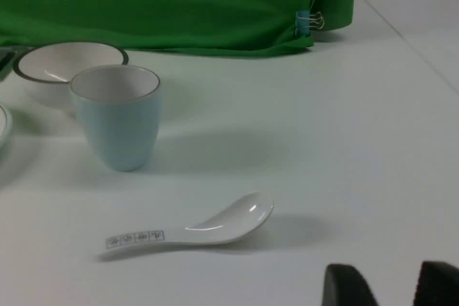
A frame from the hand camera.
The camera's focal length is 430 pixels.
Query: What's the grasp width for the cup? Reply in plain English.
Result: 2.6 in wide.
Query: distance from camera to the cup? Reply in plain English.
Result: I'd estimate 15.2 in.
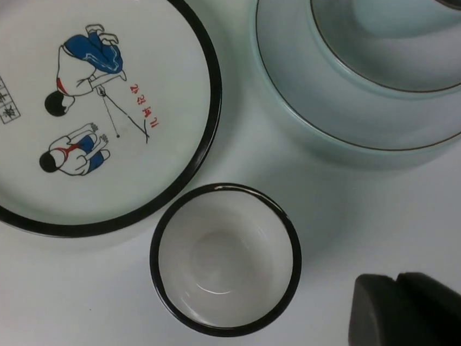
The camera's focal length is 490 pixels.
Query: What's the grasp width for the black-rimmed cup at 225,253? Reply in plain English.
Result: 3.0 in wide.
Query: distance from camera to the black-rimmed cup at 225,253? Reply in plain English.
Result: I'd estimate 12.4 in.
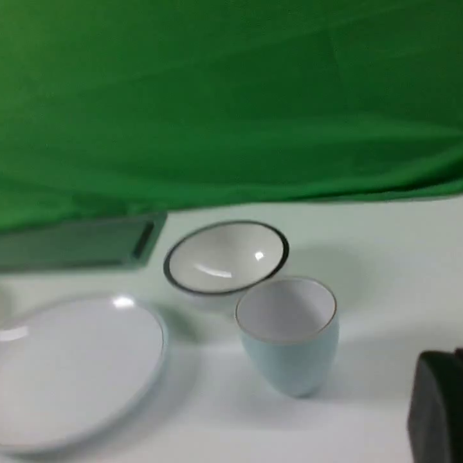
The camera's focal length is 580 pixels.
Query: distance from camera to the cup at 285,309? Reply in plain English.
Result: I'd estimate 17.3 in.
